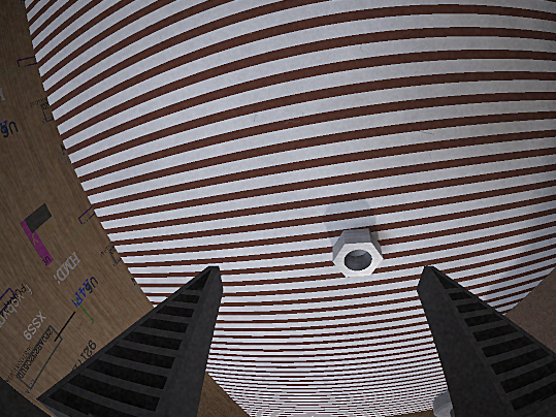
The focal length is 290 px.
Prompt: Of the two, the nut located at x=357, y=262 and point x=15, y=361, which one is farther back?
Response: Between point x=15, y=361 and the nut located at x=357, y=262, the one that lies farther from the camera is point x=15, y=361.

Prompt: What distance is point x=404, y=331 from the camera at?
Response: Point x=404, y=331 sits 21.0cm from the camera.

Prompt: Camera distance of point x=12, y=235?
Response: The range from the camera to point x=12, y=235 is 32.9cm.

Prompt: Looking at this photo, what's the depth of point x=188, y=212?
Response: In this image, the depth of point x=188, y=212 is roughly 17.6cm.

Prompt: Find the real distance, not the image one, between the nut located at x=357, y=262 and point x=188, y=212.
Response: In the real scene, the nut located at x=357, y=262 and point x=188, y=212 are separated by 11.1cm, point to point.

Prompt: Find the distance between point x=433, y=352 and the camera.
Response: Measured from the camera, point x=433, y=352 is 22.5cm away.

